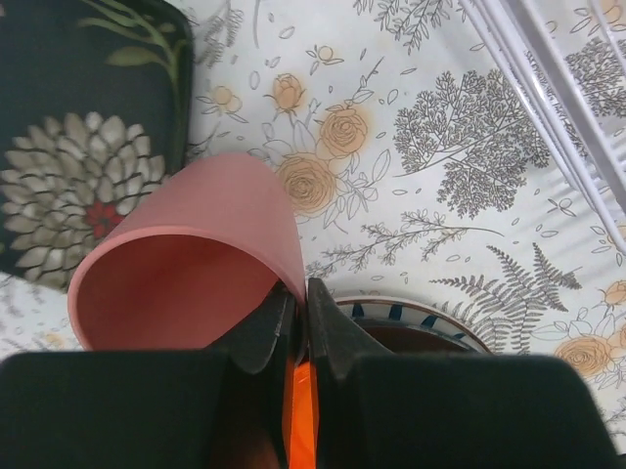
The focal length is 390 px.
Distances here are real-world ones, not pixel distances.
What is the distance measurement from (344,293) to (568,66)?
0.609 ft

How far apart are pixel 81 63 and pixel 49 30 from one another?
21mm

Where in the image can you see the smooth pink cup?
(196, 234)

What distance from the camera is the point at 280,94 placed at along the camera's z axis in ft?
0.723

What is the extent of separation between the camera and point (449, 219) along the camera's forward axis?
9.52 inches

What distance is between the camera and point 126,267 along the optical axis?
145mm

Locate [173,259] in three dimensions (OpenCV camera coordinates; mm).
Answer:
(-60, 10, 173)

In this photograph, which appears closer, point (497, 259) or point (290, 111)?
point (290, 111)

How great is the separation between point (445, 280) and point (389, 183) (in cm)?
8.0

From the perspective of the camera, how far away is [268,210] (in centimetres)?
14.6

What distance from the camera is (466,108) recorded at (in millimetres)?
214

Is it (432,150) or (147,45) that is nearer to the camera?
(147,45)

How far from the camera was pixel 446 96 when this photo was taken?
0.697ft

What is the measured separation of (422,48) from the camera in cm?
20.4

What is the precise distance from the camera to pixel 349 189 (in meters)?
0.240

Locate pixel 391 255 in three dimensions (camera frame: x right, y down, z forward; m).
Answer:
(0.058, 0.012, 0.256)

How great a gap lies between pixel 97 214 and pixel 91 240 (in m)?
0.021

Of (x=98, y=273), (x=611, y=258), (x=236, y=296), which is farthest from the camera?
(x=611, y=258)
